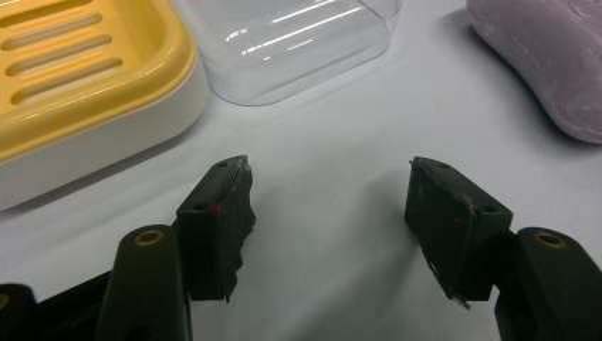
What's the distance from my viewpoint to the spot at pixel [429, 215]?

It's roughly 8 centimetres from the lens.

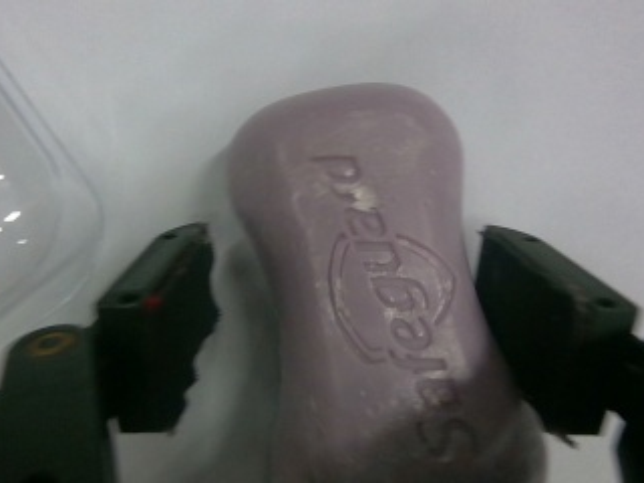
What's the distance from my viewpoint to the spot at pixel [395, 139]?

It's roughly 8 centimetres from the lens.

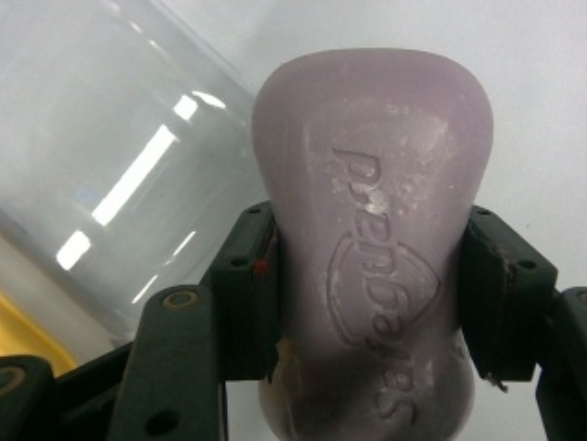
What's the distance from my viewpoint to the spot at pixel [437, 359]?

It's roughly 8 centimetres from the lens.

